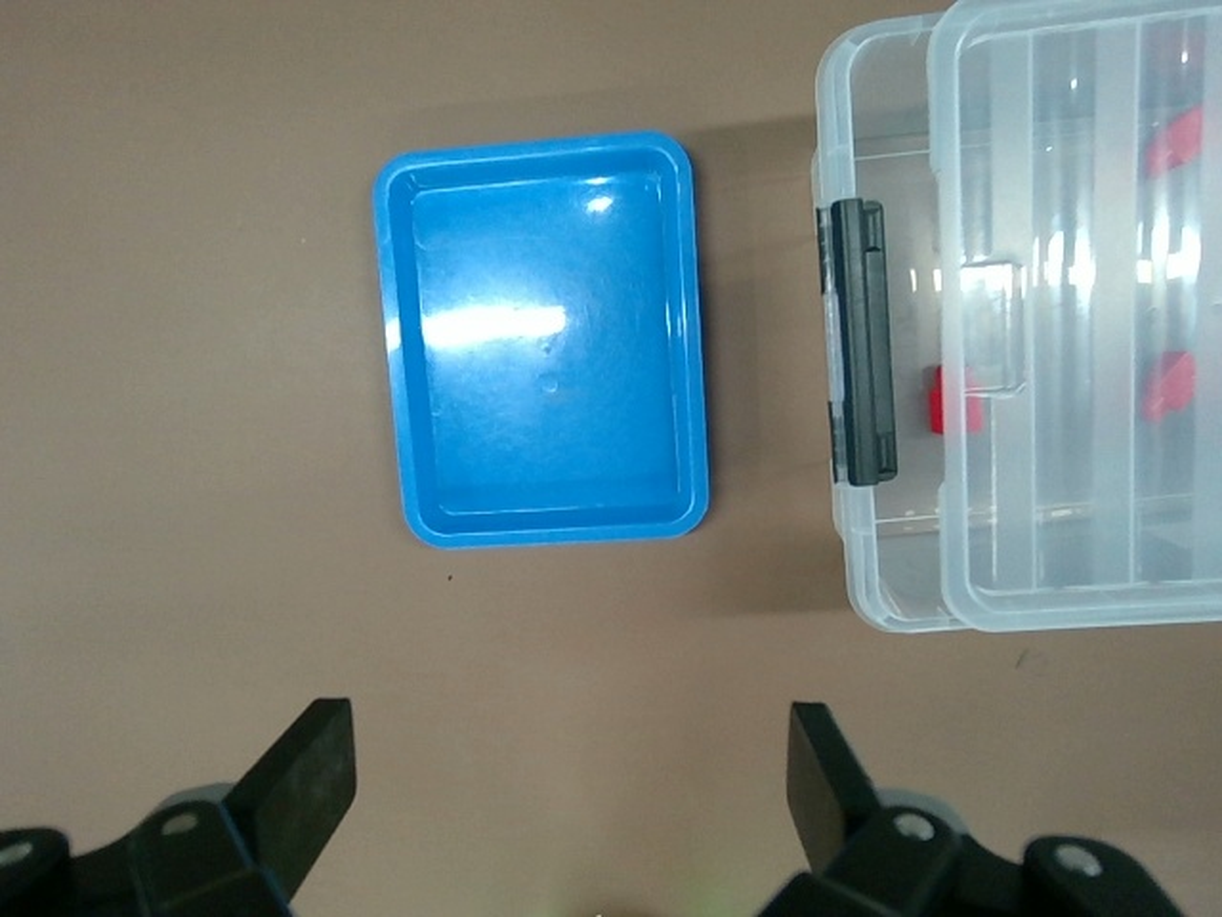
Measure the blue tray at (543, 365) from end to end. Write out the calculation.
Real size ≈ 33.2 cm
Edge pixels: (529, 144), (562, 542)
Size in the image = √((562 - 529)² + (542 - 144)²) = 399 px
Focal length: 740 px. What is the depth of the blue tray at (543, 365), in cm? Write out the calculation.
Depth = focal length · real size / size in the image = 740 · 33.2 / 399 = 61.6 cm
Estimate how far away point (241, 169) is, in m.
0.64
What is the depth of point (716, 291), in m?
0.63
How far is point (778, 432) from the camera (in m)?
0.65
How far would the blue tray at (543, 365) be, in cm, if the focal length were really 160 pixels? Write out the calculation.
Depth = focal length · real size / size in the image = 160 · 33.2 / 399 = 13.3 cm
